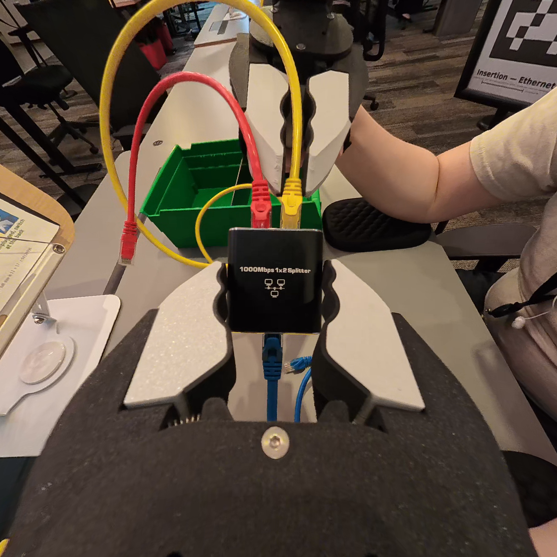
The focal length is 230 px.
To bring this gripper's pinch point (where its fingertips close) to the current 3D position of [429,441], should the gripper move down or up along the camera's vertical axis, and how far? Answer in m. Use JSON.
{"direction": "down", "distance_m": 0.046}

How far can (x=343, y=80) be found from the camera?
6.06 inches

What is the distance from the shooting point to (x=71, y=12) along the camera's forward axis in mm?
945

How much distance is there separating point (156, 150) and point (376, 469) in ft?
2.882

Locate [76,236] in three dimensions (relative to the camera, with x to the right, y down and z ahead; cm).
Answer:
(-44.5, -9.2, 51.5)

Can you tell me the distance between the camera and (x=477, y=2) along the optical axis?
271.4cm

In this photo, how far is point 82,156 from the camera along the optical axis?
226.7 cm

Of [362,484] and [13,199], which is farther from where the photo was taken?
[13,199]

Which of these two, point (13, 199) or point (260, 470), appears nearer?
point (260, 470)

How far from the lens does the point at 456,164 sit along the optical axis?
34.0cm

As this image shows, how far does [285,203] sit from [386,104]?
9.136ft

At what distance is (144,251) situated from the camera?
0.469 metres

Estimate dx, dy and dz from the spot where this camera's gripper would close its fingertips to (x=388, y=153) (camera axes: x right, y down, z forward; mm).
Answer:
(154, -164, 179)

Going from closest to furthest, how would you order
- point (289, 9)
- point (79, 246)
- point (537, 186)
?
point (289, 9) < point (537, 186) < point (79, 246)

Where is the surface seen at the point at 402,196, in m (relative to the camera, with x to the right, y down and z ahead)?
(0.190, -0.125, 0.358)

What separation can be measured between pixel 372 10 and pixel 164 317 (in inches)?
93.50

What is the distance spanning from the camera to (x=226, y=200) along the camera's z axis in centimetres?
52.9

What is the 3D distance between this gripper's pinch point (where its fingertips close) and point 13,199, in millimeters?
349

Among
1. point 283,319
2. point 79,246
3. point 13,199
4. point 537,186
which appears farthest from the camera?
point 79,246

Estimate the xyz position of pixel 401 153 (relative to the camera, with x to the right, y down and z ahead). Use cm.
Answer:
(17.3, -17.6, 32.9)

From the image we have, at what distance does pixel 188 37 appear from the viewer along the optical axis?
4.348 m

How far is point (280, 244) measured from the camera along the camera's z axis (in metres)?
0.125

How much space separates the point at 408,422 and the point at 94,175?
9.029 feet

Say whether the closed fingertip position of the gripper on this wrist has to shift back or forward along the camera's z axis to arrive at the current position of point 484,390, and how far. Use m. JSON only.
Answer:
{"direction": "forward", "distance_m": 0.135}

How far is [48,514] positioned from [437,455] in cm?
7.7

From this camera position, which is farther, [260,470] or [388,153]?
[388,153]

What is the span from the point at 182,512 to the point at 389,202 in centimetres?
41.4
